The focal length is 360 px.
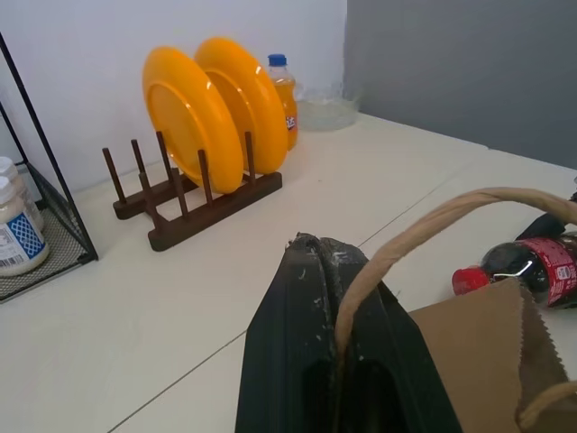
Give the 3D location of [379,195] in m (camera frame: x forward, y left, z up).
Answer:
(0.481, -0.120, 0.031)

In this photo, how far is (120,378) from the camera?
27.8 centimetres

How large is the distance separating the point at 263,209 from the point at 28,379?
0.953 ft

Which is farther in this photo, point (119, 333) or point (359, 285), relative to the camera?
point (119, 333)

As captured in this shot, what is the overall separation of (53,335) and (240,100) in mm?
302

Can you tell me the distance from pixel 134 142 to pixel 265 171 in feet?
0.545

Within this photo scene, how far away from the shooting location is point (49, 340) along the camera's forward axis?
0.311 meters

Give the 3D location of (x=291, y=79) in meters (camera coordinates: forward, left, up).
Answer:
(0.561, -0.003, 0.218)

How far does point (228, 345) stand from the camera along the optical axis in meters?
0.300

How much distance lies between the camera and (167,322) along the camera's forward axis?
12.65 inches

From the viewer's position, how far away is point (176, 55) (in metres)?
0.358

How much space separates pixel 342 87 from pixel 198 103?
55.4 centimetres

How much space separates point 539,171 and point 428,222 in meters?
0.568

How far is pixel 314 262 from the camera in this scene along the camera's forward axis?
75mm

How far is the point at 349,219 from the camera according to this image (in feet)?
1.439

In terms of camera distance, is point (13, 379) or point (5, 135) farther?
point (5, 135)

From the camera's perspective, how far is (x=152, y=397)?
0.867ft

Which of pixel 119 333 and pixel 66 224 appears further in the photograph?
pixel 66 224

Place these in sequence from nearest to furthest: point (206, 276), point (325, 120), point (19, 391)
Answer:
point (19, 391)
point (206, 276)
point (325, 120)

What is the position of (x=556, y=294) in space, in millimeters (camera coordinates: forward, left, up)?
(281, -213, -61)

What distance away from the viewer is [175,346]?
30.0 cm

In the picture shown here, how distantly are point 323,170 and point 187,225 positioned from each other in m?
0.232

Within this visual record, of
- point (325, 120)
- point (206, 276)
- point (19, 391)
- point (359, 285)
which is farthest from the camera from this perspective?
point (325, 120)
